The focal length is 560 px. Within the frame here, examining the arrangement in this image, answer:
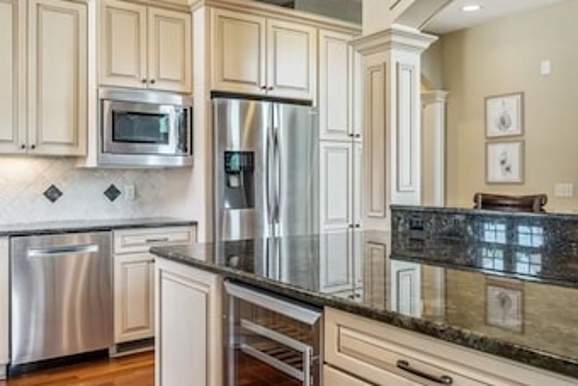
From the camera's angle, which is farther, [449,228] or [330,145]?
[330,145]

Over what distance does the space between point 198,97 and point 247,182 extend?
70cm

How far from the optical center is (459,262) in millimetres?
2152

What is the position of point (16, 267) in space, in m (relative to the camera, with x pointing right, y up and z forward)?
(-1.61, -0.44, 3.42)

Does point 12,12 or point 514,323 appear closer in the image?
point 514,323

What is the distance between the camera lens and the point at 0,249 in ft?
11.1

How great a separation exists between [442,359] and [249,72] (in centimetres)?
313

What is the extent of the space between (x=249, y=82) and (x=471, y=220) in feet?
6.87

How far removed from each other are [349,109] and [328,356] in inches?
128

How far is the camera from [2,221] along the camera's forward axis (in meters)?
3.80

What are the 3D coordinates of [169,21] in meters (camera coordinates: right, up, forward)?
(-0.84, 1.21, 3.95)

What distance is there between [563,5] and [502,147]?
1287mm

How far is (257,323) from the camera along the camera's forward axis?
76.0 inches

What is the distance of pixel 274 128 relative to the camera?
410cm

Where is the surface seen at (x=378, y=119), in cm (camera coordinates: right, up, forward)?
(50, 41, 313)

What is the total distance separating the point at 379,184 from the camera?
312 cm

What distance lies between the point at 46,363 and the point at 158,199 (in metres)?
1.36

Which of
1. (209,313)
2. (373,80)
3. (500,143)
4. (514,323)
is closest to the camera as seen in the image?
(514,323)

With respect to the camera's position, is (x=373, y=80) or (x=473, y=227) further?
(x=373, y=80)

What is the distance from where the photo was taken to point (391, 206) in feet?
9.92

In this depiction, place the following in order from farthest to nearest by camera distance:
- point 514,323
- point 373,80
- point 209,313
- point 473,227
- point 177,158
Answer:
point 177,158
point 373,80
point 473,227
point 209,313
point 514,323

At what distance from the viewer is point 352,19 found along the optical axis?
196 inches

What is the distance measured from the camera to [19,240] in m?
3.42
